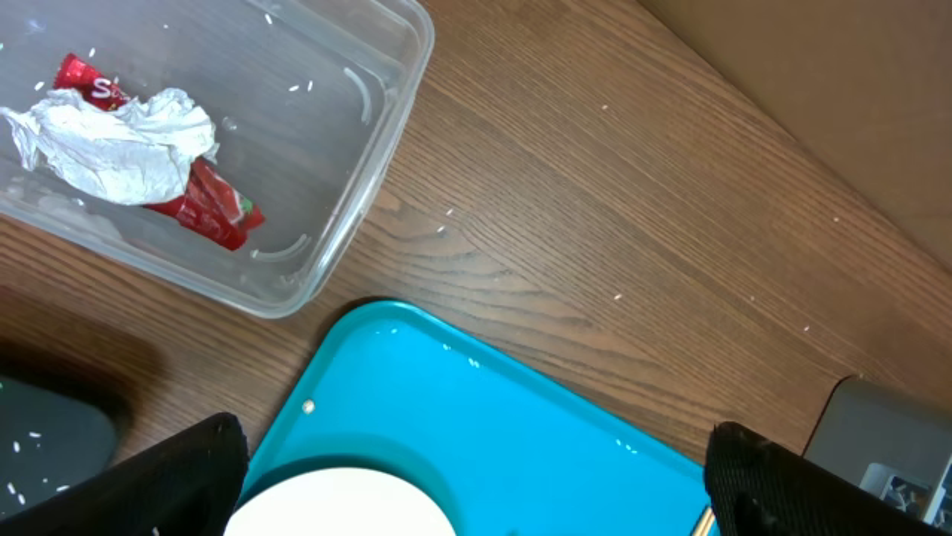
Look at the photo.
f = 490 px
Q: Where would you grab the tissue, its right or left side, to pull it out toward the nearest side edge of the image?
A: left
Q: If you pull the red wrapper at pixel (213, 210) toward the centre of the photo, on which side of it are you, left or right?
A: right
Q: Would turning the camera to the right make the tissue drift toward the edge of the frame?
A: yes
